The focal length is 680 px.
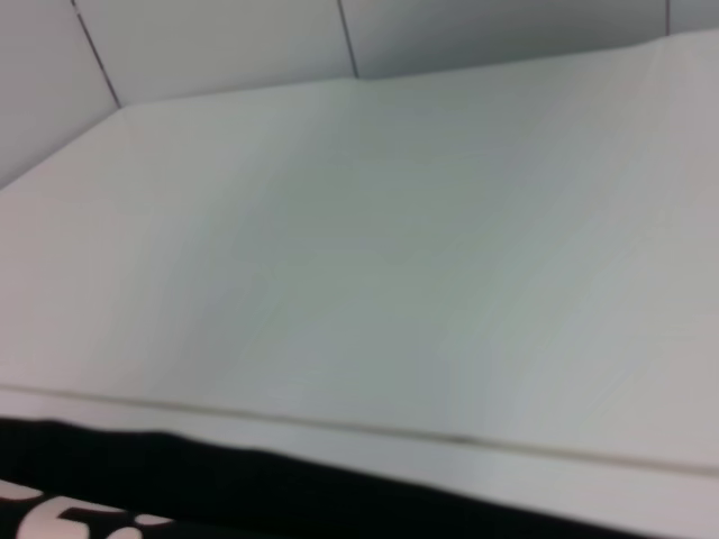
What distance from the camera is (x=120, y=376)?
1.591 feet

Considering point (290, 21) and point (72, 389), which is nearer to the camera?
point (72, 389)

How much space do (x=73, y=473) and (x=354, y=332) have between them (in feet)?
0.628

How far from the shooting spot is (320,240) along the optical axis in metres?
0.577

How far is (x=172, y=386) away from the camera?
18.11 inches

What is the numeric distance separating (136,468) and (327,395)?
0.119m

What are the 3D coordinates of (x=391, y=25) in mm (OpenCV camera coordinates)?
(32, -311, 864)

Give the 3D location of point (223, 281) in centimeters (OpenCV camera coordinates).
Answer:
(-11.8, 0.8, 56.1)

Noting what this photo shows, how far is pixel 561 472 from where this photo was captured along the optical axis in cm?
33.0

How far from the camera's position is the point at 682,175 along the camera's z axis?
526 mm

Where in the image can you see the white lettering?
[51,524]

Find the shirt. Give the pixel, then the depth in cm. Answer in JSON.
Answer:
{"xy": [225, 483], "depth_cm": 37.6}

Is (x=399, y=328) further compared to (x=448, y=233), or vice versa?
(x=448, y=233)

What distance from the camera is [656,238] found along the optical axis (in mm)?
467

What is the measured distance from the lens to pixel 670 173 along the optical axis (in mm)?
533

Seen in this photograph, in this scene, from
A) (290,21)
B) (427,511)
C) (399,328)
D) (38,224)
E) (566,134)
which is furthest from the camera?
(290,21)

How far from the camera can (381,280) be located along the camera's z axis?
0.506 m

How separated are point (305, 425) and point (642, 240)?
0.851 ft

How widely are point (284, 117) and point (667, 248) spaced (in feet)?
1.775
